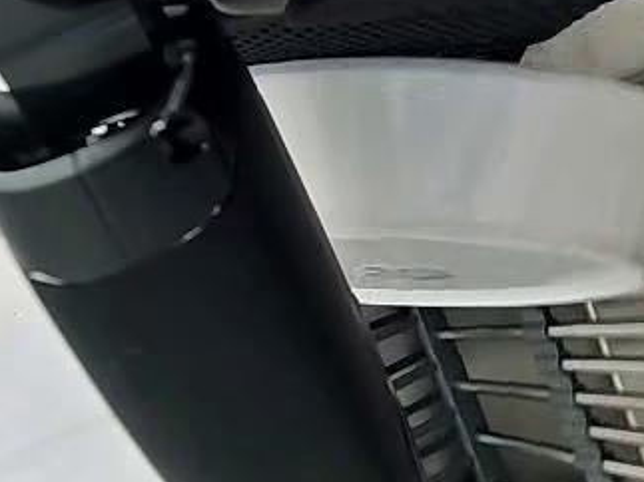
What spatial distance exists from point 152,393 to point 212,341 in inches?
0.42

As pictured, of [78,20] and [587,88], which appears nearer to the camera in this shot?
[78,20]

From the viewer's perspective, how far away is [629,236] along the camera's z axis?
0.122 m

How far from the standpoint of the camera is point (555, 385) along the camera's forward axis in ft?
0.874

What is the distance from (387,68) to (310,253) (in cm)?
4.7

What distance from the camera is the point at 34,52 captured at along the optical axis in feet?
0.194

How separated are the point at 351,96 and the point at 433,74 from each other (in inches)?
0.59

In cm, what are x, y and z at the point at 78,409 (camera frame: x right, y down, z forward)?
(-16.6, 11.4, 41.6)

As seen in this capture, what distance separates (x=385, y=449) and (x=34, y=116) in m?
0.065

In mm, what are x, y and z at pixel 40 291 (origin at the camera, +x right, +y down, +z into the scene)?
(-31, 5, 67)

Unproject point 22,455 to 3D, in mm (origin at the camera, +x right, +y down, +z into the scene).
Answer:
(-196, 140, 402)

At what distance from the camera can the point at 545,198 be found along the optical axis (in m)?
0.113

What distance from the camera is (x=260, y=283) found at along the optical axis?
69 millimetres

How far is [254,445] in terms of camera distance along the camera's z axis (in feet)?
0.259

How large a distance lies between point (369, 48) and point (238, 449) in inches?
2.59

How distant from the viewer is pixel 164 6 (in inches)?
2.40

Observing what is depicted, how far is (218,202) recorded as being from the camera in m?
0.063

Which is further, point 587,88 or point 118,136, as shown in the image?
point 587,88

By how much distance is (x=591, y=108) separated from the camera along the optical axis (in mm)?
109

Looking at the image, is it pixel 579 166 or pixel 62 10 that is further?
pixel 579 166
